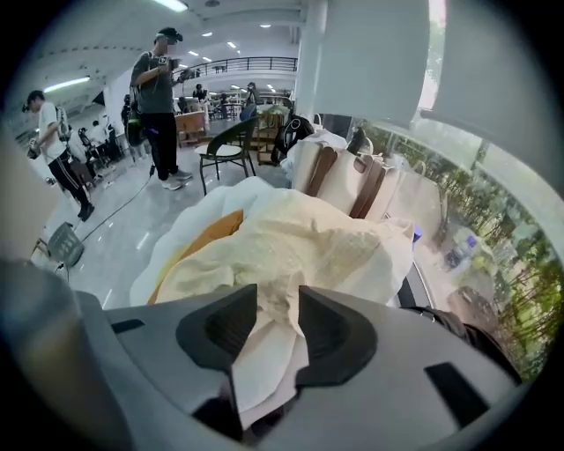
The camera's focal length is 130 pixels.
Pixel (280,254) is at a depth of 17.5 cm.
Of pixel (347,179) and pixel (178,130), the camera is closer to pixel (347,179).
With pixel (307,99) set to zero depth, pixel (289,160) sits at -72.3 cm.
